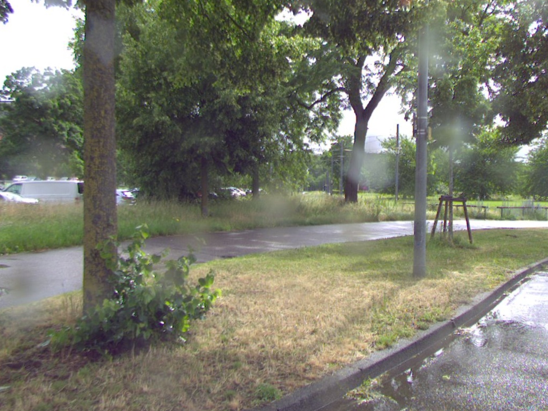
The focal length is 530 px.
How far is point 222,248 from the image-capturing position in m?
11.9

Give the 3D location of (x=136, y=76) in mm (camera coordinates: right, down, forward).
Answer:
(-4426, -4011, 17065)

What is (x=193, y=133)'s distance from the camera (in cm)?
1738

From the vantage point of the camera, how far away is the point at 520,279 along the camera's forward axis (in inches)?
349

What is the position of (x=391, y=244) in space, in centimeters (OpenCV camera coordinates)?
(292, 91, 1307)

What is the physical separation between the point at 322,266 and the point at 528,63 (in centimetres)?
1767

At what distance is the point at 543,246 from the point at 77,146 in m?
64.9

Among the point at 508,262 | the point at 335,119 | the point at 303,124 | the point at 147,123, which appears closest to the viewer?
the point at 508,262

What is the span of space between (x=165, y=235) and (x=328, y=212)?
922cm

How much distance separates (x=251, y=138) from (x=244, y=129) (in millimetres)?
392

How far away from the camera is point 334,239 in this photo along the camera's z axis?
14734mm

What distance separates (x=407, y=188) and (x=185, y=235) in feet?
181

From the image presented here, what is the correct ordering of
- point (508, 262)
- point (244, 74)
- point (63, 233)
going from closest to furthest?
1. point (244, 74)
2. point (508, 262)
3. point (63, 233)

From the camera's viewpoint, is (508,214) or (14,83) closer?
(508,214)

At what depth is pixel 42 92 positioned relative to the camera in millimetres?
70347

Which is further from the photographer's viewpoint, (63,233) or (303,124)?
(303,124)

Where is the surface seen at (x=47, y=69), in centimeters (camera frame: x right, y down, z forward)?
(-2913, -1688, 6860)

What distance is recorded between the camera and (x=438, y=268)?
31.0 feet

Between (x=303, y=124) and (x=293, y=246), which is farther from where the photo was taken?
(x=303, y=124)

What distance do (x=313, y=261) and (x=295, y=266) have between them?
0.70 metres

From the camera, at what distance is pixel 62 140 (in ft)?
216

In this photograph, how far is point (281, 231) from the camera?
53.3 feet

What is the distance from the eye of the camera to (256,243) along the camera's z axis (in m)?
13.2
